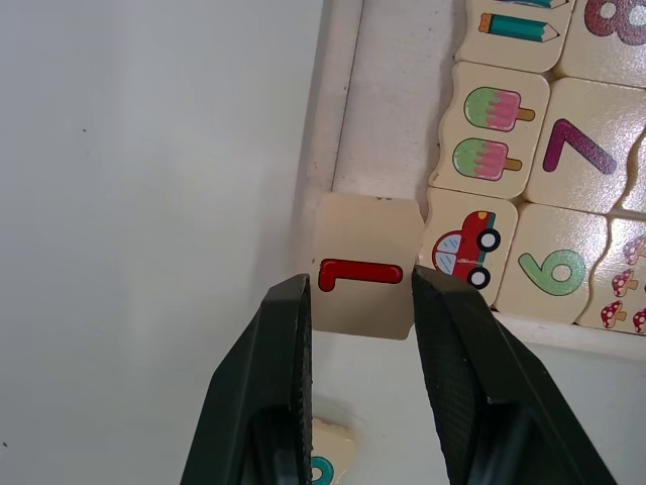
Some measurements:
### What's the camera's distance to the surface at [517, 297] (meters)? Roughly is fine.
Looks like 0.12 meters.

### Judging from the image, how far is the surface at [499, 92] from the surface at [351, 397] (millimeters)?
About 106 millimeters.

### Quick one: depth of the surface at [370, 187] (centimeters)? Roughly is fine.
The depth is 12 centimeters.

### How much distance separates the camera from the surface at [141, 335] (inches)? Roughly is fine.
5 inches from the camera.

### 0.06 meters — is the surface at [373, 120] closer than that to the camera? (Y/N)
N

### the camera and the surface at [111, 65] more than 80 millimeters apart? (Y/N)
Y

